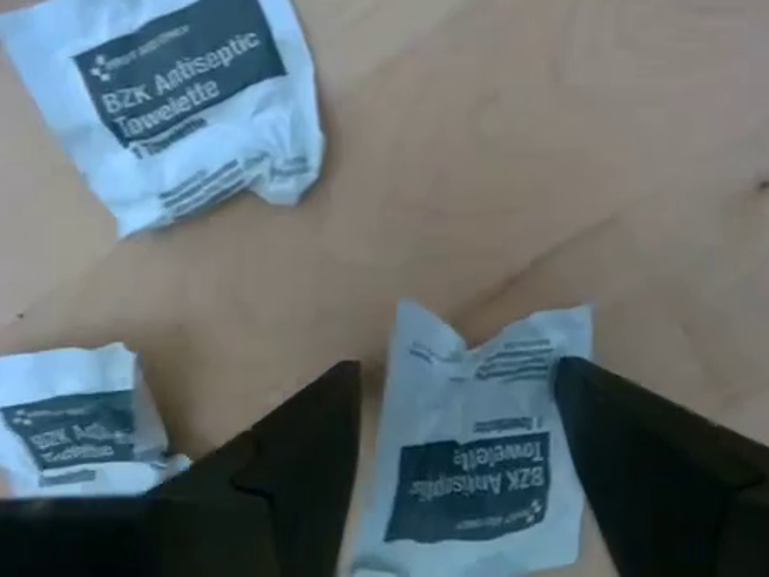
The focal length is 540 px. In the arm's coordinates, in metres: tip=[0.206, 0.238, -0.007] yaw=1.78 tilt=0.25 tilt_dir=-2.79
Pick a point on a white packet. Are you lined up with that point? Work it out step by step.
White packet: pixel (477, 436)
Going straight down, the gripper lands at: (456, 377)
Offset right in the picture: about 0.003 m
Offset up in the picture: about -0.010 m
Picture right, in the arm's axes = (cos(yaw), sin(yaw)) = (cos(1.78), sin(1.78)) = (-0.208, 0.978)
Picture up, in the arm's axes = (-sin(yaw), cos(yaw)) = (-0.978, -0.208)
Move = offset right * picture right + offset up * picture up = 0.003 * (-0.208, 0.978) + (-0.010) * (-0.978, -0.208) = (0.009, 0.005) m
New position = tip + move = (0.206, 0.238) + (0.009, 0.005) = (0.215, 0.243) m
Length of the move = sqrt(0.009^2 + 0.005^2) = 0.010 m
Lined up (within 0.02 m)? 0.010 < 0.02, so yes
